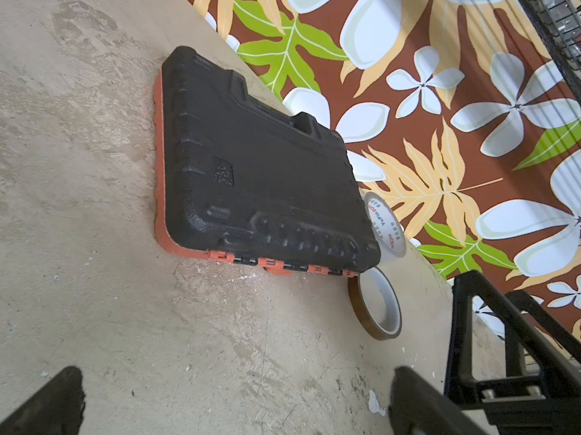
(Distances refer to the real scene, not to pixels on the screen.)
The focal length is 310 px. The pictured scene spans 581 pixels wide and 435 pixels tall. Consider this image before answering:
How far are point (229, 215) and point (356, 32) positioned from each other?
37.3cm

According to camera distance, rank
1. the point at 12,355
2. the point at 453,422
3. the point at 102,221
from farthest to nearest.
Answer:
1. the point at 102,221
2. the point at 12,355
3. the point at 453,422

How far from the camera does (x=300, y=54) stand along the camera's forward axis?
19.72 inches

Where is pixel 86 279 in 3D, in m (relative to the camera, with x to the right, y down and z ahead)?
(-0.138, 0.039, 0.193)

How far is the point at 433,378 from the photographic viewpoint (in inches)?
19.10

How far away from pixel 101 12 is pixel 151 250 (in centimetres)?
25.3

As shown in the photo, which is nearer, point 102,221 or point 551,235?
point 102,221

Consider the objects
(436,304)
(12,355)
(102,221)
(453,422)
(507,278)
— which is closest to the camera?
(453,422)

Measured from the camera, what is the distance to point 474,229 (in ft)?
2.136

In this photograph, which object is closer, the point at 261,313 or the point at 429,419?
the point at 429,419

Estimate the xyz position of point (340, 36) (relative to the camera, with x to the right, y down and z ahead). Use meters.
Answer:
(0.070, -0.252, 0.478)

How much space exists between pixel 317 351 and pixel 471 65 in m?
0.423

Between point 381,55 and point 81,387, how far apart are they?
52.2 centimetres

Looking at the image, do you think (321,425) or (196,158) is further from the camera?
(321,425)

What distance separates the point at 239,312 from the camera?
27.8 centimetres

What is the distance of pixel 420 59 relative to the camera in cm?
48.4

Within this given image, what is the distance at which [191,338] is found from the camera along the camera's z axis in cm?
23.4

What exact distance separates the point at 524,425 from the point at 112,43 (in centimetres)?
41.6

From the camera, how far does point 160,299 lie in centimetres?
22.7

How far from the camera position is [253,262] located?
271 mm

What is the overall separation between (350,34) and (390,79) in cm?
8.9

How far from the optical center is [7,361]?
0.148m

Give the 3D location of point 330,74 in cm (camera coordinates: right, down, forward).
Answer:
(5.9, -21.4, 51.4)
